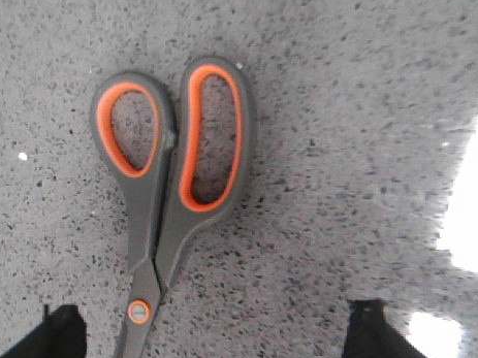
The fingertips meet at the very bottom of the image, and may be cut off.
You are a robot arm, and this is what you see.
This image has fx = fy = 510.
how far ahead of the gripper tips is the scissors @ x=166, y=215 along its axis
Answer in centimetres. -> 11.7 cm
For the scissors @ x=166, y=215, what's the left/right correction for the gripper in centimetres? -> Left by 2.1 cm
